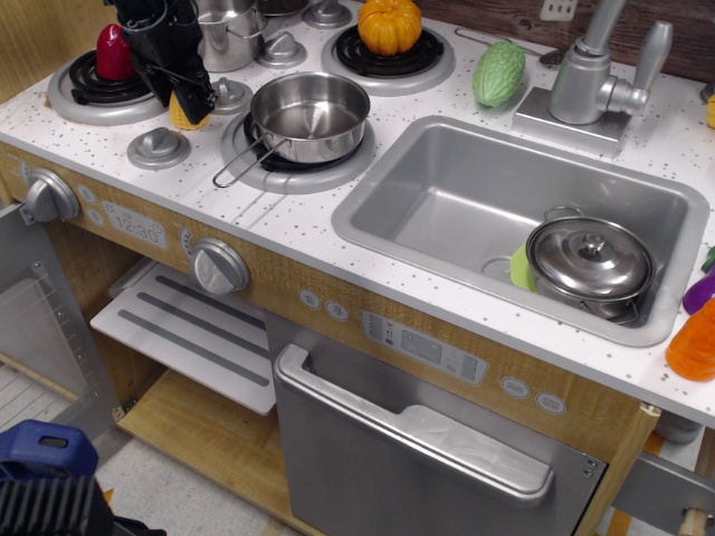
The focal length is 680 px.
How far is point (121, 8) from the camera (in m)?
0.504
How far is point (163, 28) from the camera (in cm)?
53.0
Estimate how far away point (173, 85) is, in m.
0.622
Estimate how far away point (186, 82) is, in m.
0.561
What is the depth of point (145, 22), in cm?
51.7
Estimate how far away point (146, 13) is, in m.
0.513
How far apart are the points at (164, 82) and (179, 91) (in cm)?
5.7
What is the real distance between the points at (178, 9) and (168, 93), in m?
0.106
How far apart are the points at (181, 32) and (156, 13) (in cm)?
3.4
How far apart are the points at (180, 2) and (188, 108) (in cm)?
8.7
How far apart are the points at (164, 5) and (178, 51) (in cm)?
4.1
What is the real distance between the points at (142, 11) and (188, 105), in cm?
8.6
